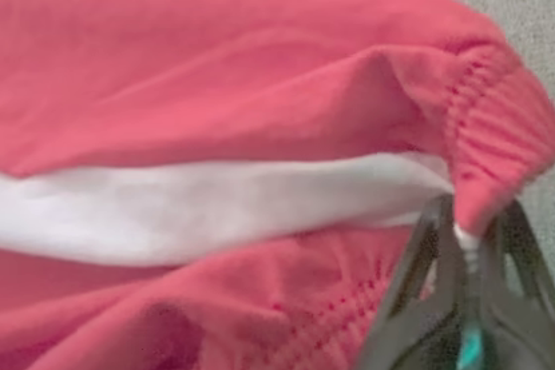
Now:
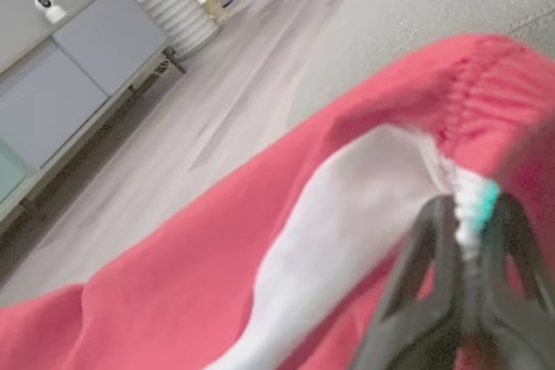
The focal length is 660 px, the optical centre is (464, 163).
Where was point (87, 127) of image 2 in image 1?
out of view
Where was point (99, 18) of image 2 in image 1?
out of view
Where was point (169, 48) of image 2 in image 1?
out of view
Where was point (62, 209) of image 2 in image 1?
out of view
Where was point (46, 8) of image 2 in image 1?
out of view
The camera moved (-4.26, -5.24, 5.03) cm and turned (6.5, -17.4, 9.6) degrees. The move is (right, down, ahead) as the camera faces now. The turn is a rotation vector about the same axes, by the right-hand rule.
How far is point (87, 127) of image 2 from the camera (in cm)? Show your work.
In image 1: out of view, so can't triangulate
Estimated depth ≈ 252.1 cm
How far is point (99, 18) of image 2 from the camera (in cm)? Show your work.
In image 1: out of view, so can't triangulate
Estimated depth ≈ 275.8 cm
